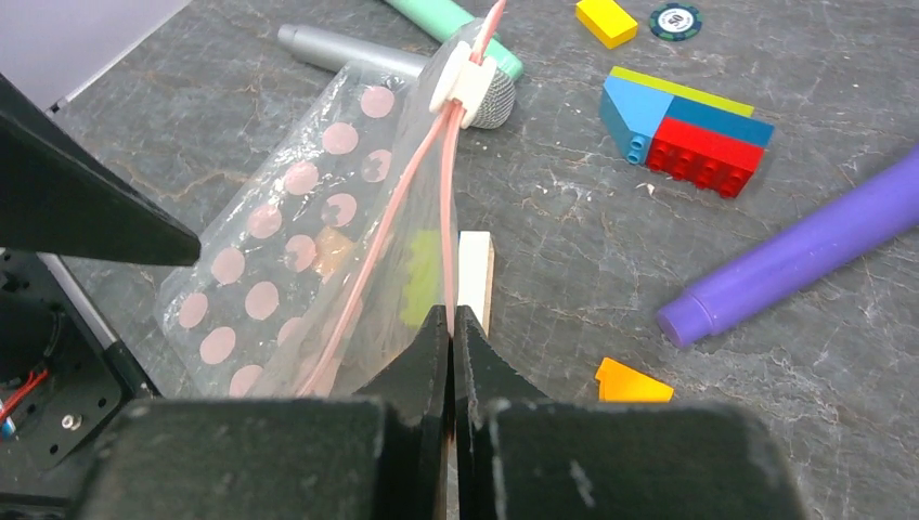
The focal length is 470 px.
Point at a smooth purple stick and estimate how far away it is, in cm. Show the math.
Position in the image: (872, 213)
Edges: (786, 230), (816, 280)
Apparent span = √((816 − 786)² + (280 − 230)²) = 58 px
True span ≈ 3.2 cm
Distance from the camera = focal length × true span / apparent span = 470 × 3.2 / 58 = 25.9 cm
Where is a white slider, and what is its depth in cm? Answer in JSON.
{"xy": [464, 81], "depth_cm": 10.8}
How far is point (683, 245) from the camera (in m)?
0.30
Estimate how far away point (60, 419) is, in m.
0.32
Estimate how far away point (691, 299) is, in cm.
26.6
